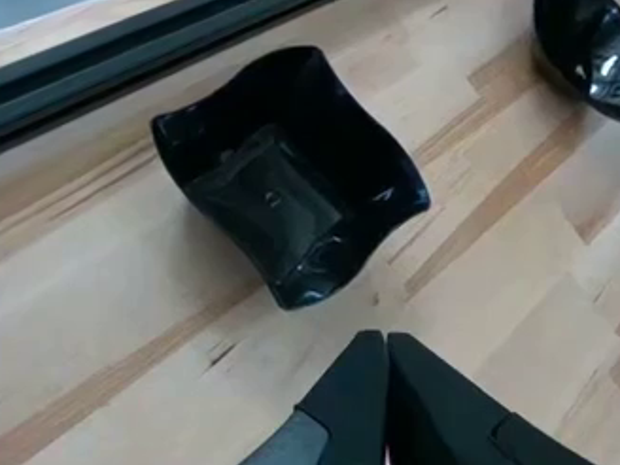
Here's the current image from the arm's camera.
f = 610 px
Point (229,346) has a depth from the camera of 23.5 centimeters.
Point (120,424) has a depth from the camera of 21.1 centimeters.
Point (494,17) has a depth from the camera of 36.3 centimeters.
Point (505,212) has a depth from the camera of 31.3 centimeters.
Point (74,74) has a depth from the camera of 23.1 centimeters.
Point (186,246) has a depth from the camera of 24.2 centimeters.
